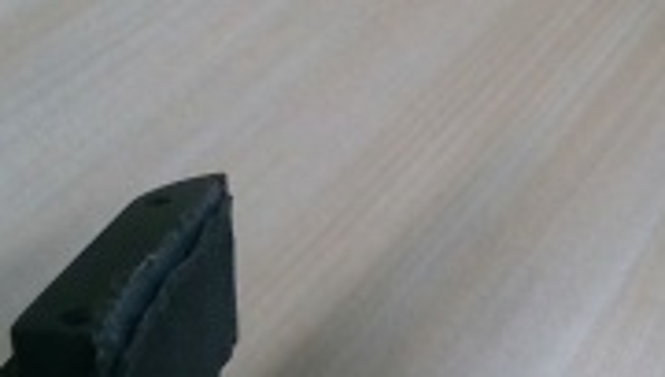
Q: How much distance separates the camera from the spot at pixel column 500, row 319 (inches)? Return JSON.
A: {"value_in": 6}
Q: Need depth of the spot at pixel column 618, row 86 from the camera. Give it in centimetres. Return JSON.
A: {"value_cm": 19}
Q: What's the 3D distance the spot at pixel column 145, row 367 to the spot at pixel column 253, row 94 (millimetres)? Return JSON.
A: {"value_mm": 90}
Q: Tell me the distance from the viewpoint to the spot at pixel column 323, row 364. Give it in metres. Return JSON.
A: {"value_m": 0.14}
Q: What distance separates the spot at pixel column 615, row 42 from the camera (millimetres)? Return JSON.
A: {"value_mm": 192}
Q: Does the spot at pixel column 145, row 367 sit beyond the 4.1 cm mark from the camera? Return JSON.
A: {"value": true}
